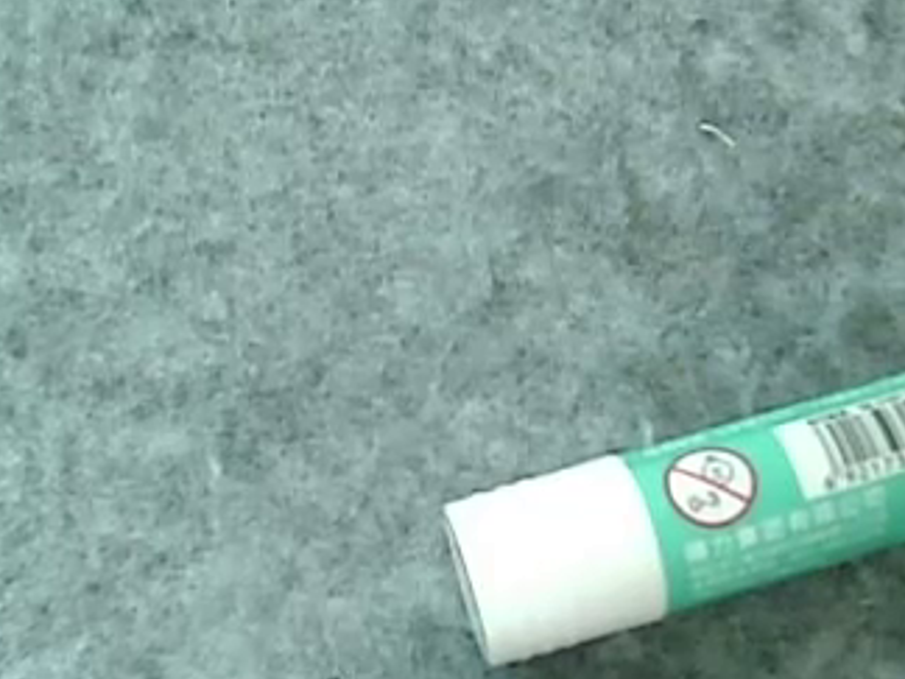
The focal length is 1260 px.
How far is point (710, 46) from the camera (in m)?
0.175
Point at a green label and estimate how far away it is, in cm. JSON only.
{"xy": [789, 493], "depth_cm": 13.9}
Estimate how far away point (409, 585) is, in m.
0.156
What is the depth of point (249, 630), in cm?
15.5
